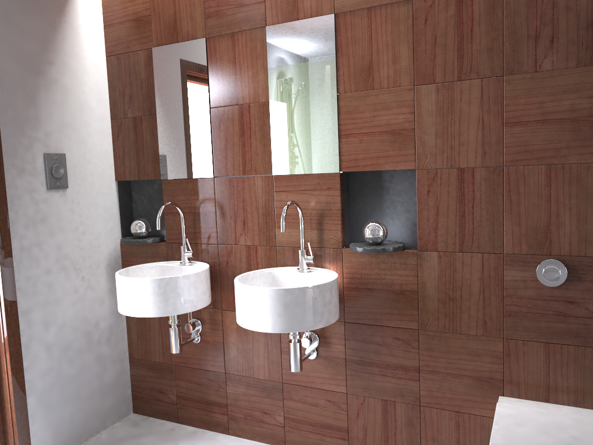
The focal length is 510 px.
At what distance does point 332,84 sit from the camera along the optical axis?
6.88ft

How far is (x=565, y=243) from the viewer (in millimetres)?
1781

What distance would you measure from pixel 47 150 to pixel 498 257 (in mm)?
1977

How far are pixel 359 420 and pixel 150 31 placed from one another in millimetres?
2044

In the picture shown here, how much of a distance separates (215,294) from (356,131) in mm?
1036

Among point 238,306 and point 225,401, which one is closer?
point 238,306

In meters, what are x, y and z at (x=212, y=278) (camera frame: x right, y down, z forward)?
(-0.40, 0.27, 2.48)

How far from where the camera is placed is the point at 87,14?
2.52 meters

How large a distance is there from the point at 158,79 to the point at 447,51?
1.36m

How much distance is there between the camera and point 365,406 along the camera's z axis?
2191mm

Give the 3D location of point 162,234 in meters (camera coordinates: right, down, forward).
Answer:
(-0.72, 0.06, 2.74)

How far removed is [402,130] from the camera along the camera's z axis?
6.54 ft

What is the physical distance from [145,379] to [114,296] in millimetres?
476

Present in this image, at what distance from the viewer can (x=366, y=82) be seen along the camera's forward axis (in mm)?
2040

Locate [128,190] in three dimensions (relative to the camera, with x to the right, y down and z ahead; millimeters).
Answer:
(-909, -171, 2784)

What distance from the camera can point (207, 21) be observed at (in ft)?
7.65

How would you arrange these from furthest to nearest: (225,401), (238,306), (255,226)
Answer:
1. (225,401)
2. (255,226)
3. (238,306)

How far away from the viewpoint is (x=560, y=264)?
1788 millimetres

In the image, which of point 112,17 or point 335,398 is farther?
point 112,17

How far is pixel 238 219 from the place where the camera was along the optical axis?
7.79 ft

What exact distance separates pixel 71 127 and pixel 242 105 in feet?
2.78

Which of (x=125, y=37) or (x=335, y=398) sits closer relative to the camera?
(x=335, y=398)

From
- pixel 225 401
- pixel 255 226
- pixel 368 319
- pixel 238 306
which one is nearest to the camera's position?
pixel 238 306
